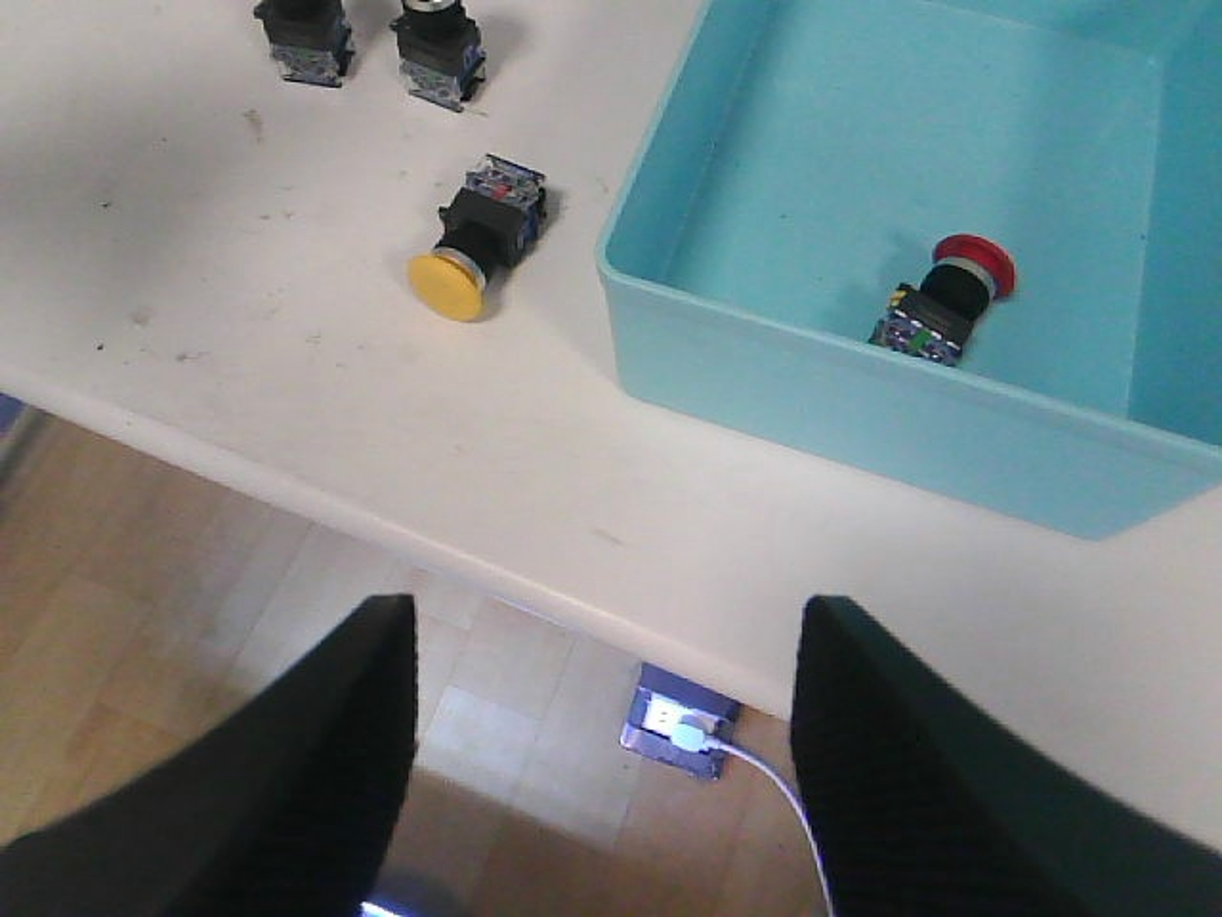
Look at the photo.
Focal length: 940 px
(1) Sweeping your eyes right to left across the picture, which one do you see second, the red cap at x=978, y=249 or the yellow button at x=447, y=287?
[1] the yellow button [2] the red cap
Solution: 1
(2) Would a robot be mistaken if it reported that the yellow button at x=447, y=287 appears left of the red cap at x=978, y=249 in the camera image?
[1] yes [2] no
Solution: 2
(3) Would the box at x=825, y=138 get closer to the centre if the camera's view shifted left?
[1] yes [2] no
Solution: 2
